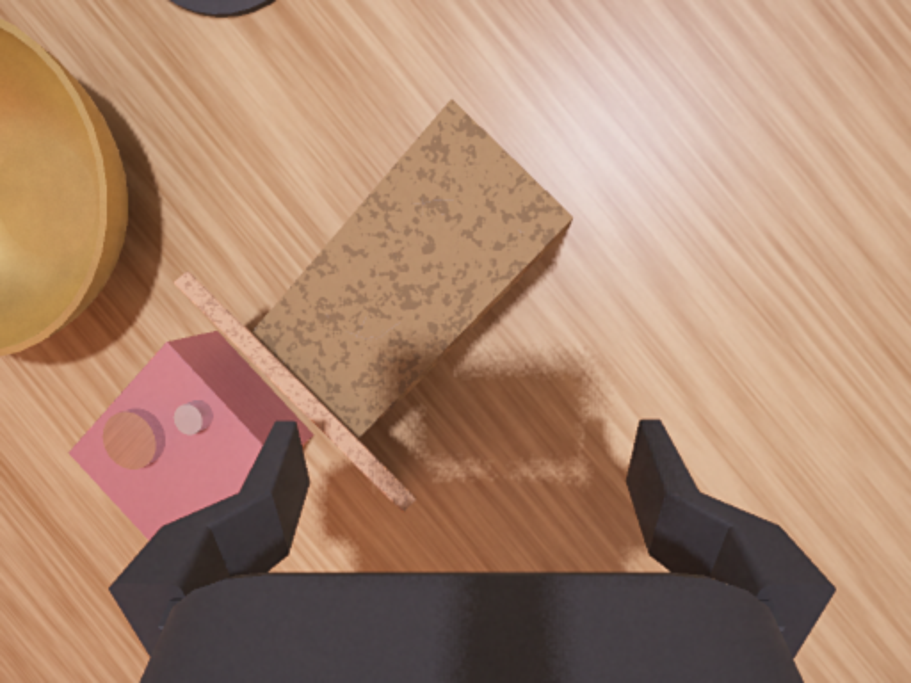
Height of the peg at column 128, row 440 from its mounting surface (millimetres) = 6
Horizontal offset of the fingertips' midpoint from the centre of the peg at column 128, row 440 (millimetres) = 150
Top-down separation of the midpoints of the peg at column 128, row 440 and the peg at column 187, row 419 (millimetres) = 30
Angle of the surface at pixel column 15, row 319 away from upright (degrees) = 36
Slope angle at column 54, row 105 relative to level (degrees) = 37
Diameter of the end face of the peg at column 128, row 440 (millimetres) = 24
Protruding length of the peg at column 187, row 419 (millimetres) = 7
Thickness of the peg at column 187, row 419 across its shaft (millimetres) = 12
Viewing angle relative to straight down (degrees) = 13
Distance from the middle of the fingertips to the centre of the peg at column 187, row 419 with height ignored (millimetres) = 120
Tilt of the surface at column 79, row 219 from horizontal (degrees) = 0
